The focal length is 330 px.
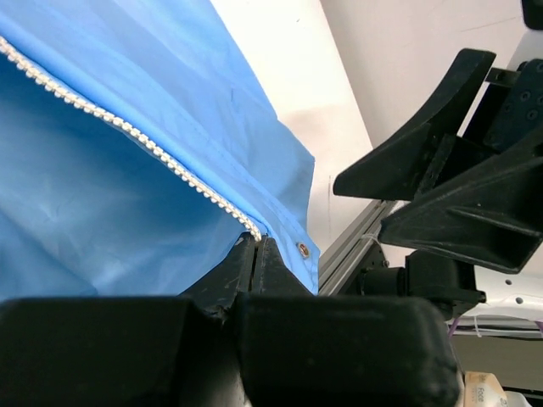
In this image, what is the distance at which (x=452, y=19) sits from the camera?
1.825 feet

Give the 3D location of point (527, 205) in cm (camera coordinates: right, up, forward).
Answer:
(12.8, 0.0, 16.5)

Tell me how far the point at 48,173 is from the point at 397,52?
0.62 m

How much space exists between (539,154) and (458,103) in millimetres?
64

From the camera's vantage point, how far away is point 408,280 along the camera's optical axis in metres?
0.43

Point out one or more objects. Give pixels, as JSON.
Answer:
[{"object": "zipper teeth", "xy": [137, 131]}]

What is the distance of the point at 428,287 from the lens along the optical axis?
1.306ft

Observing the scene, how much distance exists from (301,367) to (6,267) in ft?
0.65

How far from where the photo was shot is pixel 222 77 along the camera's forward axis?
0.35 m

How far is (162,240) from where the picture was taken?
9.06 inches

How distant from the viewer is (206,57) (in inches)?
13.14

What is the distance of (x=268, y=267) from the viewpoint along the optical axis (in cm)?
10.2

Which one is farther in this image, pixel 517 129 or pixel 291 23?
pixel 291 23

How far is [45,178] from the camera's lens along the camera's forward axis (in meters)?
0.19

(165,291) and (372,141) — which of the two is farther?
(372,141)

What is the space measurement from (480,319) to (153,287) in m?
0.70

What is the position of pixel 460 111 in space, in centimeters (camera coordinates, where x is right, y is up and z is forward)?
(11.7, 5.9, 20.5)

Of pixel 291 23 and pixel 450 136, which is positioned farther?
pixel 291 23
